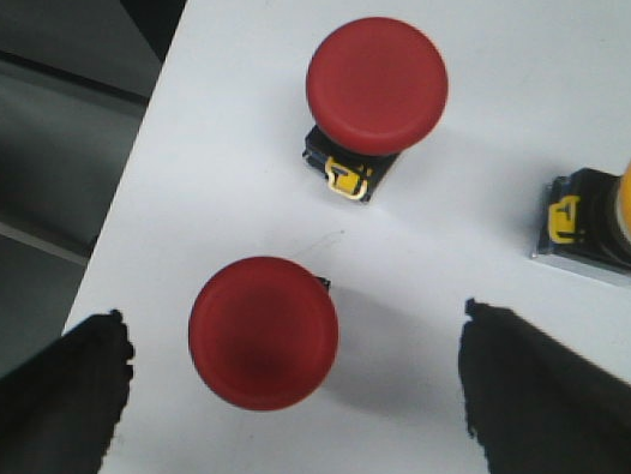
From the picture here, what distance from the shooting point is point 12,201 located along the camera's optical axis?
0.98 meters

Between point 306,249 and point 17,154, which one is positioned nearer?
point 306,249

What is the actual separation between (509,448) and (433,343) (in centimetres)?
12.4

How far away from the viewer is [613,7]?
0.24m

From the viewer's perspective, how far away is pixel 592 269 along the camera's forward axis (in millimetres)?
208

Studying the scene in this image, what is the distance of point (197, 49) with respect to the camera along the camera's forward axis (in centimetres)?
23.8

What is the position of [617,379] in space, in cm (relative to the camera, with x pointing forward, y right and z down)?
(8.6, 4.3, 2.0)

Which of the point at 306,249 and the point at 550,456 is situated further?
the point at 306,249

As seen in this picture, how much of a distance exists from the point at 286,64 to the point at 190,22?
0.144 ft

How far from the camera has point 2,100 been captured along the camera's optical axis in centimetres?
99.9

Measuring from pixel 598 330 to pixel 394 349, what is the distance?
7.5cm

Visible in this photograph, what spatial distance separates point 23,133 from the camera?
99.3cm

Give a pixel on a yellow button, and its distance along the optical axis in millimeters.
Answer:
(629, 216), 156 millimeters

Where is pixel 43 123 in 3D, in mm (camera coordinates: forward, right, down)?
(995, -468, -196)

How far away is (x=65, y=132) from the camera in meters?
0.99

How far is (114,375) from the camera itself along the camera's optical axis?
10.6 centimetres

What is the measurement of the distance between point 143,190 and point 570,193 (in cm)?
15.5

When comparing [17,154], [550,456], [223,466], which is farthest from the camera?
[17,154]
